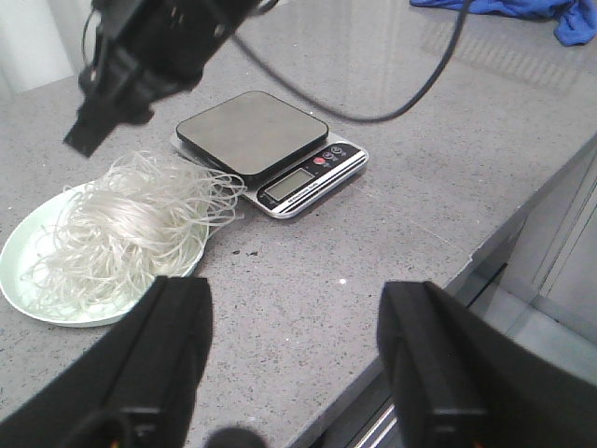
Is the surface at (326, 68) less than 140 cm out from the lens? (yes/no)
Yes
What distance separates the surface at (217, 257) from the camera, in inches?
17 in
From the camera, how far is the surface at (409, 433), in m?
0.09 m
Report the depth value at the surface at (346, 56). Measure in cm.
76 cm
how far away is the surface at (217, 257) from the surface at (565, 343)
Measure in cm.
129 cm
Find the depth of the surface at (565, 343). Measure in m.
1.34 m
